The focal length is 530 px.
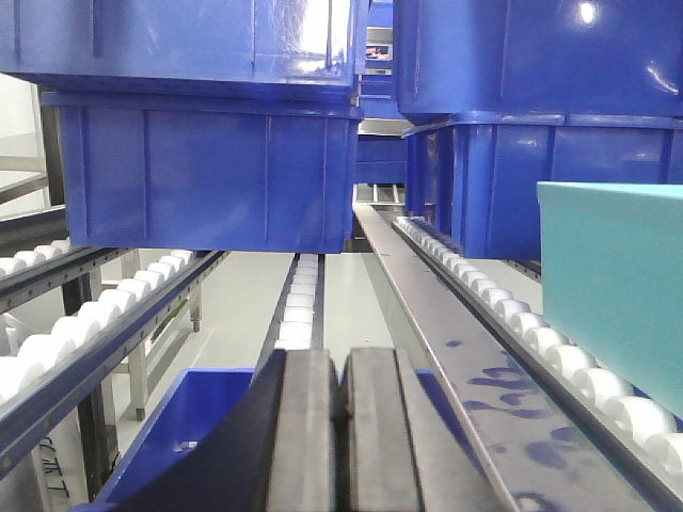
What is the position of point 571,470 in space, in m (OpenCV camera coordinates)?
(0.097, 0.094, 0.210)

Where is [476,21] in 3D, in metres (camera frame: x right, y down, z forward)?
(0.178, -0.252, 0.633)

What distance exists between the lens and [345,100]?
1.887 ft

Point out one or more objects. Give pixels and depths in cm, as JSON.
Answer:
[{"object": "pale bin", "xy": [614, 289], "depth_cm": 31.4}]

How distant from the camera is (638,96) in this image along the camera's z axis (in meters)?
0.645

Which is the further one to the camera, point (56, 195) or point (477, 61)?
point (56, 195)

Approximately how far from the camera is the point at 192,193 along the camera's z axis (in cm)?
60.1

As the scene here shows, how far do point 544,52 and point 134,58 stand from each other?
46.4 cm

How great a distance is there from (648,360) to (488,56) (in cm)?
45.6

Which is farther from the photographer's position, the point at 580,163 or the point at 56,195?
the point at 56,195

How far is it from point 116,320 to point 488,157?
424 mm

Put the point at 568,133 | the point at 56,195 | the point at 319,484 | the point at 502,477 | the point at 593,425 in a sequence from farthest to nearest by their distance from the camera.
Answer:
the point at 56,195
the point at 568,133
the point at 593,425
the point at 502,477
the point at 319,484

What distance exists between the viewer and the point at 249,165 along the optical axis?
1.947 feet

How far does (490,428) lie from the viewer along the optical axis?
0.780 ft

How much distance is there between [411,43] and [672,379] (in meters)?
0.520

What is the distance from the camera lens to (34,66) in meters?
0.496

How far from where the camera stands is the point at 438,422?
0.087 meters

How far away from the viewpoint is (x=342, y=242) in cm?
62.4
